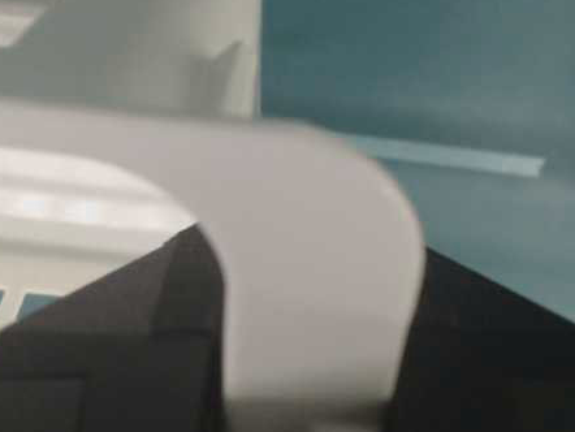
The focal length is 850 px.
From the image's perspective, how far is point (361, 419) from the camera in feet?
0.304

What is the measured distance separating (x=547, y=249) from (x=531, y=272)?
0.064ft

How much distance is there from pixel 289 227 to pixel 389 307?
1.4 cm

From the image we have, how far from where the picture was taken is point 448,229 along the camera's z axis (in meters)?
0.559

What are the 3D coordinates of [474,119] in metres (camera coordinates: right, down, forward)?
(0.116, -0.060, 0.527)

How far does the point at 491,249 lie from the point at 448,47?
142mm

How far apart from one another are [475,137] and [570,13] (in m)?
0.091

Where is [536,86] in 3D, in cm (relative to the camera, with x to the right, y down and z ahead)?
(15.2, -7.9, 52.0)

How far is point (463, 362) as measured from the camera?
97 mm

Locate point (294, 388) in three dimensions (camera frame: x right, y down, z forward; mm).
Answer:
(1, 19, 91)

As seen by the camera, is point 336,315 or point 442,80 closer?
point 336,315

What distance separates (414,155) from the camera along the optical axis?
536mm

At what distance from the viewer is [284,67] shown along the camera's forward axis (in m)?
0.507

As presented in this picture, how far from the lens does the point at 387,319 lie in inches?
3.41

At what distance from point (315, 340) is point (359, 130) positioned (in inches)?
17.54

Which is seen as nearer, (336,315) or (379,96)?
(336,315)

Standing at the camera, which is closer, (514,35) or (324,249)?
(324,249)

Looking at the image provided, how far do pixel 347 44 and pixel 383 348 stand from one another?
432 mm

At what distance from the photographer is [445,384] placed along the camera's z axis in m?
0.093

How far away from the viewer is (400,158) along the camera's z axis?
53.6 centimetres

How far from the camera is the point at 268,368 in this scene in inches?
3.56
